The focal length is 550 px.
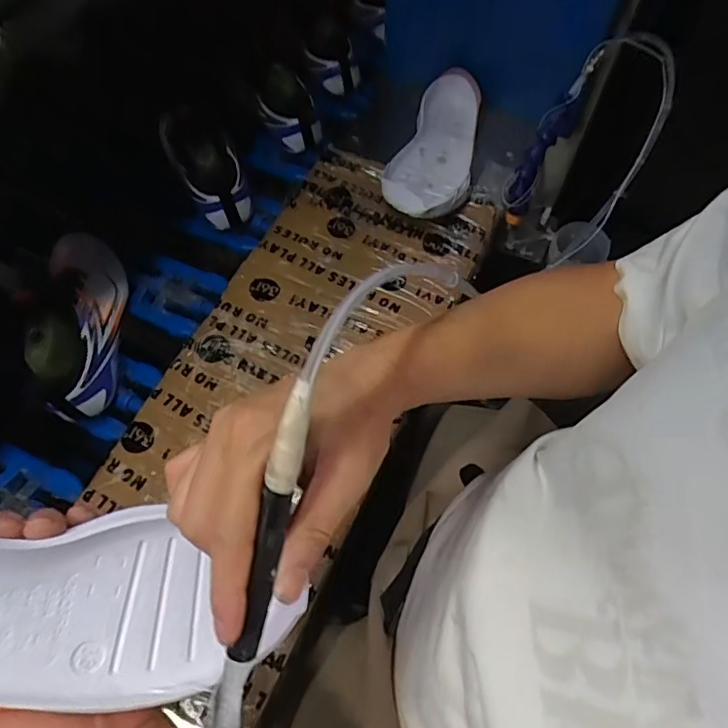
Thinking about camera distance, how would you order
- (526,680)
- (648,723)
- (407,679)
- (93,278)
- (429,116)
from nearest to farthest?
(648,723) < (526,680) < (407,679) < (93,278) < (429,116)

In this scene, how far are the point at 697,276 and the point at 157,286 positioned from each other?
57.5cm

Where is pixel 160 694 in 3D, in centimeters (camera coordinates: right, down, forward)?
(-10.4, 17.0, 28.3)

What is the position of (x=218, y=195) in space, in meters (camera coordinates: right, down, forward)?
(-0.173, -0.200, 0.653)

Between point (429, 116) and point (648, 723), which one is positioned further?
point (429, 116)

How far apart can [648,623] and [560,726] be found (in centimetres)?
5.9

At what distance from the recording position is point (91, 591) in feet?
0.950

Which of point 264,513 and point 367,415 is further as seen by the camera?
point 367,415

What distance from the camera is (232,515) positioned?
9.31 inches

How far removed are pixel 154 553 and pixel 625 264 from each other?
33.5 centimetres

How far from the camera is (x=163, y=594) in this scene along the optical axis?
0.995 ft

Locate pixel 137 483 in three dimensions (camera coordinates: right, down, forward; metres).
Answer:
(-0.211, 0.111, 0.515)

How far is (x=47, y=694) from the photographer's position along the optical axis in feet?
0.877

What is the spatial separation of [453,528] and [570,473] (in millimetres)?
113

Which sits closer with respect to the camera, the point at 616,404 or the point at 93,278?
the point at 616,404

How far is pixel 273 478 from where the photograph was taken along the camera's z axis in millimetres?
235

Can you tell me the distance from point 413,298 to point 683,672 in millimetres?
464

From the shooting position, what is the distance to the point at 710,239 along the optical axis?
0.969 feet

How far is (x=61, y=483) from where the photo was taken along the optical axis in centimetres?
55.8

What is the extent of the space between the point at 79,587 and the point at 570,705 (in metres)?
0.244

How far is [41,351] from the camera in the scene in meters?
0.525

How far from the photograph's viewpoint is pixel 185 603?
306 mm

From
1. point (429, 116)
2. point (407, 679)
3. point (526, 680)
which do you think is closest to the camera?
point (526, 680)
